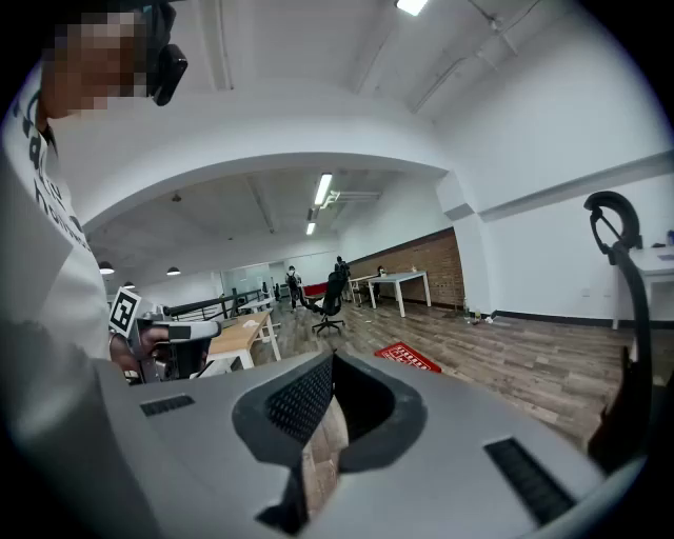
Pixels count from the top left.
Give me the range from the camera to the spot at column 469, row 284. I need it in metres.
1.947 m

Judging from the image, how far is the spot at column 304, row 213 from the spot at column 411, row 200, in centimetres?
352.8 cm

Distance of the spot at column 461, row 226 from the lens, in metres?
1.913 m

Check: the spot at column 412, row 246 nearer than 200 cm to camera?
no

